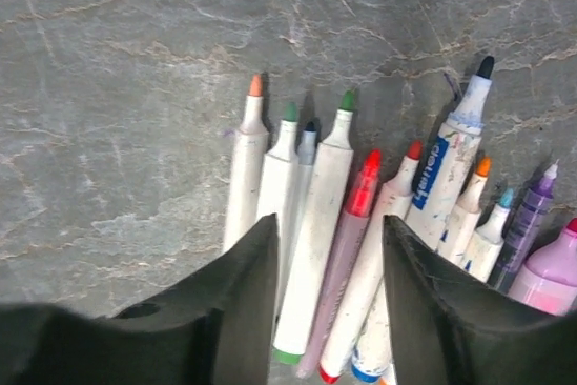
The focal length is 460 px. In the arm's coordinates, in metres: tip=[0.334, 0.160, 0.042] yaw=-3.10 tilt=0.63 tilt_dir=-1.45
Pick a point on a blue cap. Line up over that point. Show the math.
Blue cap: at (367, 379)
Going straight down, the gripper lands at: (335, 201)
Gap right in the picture ≈ 0.014 m
Gap up in the picture ≈ -0.077 m
Picture right, in the arm's axes = (cos(yaw), sin(yaw)) = (cos(-3.10), sin(-3.10)) = (-0.999, -0.042)
Picture up, in the arm's axes = (-sin(yaw), cos(yaw)) = (0.042, -0.999)
Move = gap right * picture right + gap up * picture up = 0.014 * (-0.999, -0.042) + (-0.077) * (0.042, -0.999) = (-0.017, 0.076) m
New position = tip + move = (0.334, 0.160) + (-0.017, 0.076) = (0.317, 0.236) m
Length of the move = sqrt((-0.017)^2 + 0.076^2) = 0.078 m
Lined up before the move (within 0.02 m)? 0.078 >= 0.02, so no
